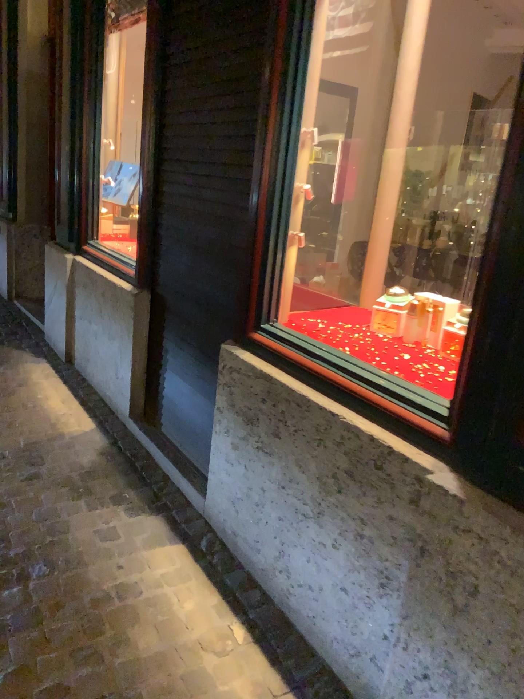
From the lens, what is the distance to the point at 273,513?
6.34ft

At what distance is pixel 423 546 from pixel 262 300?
1.01 metres

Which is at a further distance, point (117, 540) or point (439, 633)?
point (117, 540)

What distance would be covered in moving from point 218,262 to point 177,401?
72 centimetres

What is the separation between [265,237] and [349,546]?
102 cm

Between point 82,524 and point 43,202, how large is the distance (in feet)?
8.95

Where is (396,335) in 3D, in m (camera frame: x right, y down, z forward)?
(0.47, -0.02, 2.02)

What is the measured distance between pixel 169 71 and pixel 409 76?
41.5 inches

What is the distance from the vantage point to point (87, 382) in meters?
3.53

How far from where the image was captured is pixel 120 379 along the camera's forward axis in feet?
10.4

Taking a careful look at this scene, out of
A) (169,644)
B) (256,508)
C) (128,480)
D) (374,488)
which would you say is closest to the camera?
(374,488)

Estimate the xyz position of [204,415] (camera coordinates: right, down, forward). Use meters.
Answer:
(-0.24, 0.31, 2.48)

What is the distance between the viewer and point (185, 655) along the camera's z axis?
1699mm

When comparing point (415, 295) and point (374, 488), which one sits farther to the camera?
point (415, 295)

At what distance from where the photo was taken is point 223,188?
89.2 inches

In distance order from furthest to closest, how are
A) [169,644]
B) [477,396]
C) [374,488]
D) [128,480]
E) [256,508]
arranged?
1. [128,480]
2. [256,508]
3. [169,644]
4. [374,488]
5. [477,396]

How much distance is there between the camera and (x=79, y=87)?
3553mm

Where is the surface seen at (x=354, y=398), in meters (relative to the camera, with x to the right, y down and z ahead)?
(0.26, 0.16, 1.61)

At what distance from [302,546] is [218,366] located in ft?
2.37

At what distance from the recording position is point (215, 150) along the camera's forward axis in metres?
2.30

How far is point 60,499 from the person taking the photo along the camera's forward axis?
237 centimetres

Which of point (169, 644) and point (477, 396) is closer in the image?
point (477, 396)

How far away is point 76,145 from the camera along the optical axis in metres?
3.68
